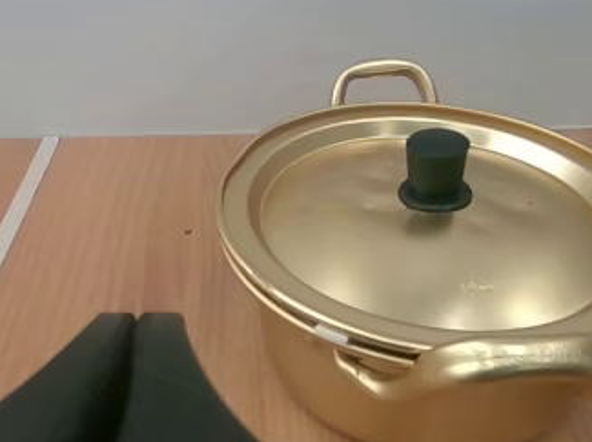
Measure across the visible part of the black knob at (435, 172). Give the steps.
Physical size: about 3.2 cm
Endpoints: (435, 130), (435, 211)
Size in pixels = 211 - 130 = 81 px
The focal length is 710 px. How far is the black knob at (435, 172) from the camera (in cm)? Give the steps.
Depth = focal length * physical size / size in pixels = 710 * 3.2 / 81 = 28.0 cm
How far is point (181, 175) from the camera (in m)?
0.450
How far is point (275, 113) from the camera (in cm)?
48.7
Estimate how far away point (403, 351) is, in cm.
22.0
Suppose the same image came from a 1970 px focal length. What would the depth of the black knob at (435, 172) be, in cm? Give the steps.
Depth = focal length * physical size / size in pixels = 1970 * 3.2 / 81 = 77.8 cm
